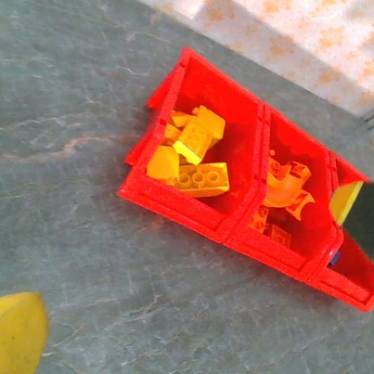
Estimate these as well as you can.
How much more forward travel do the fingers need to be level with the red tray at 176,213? Roughly 23.1 centimetres.
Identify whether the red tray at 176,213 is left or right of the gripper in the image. Left.
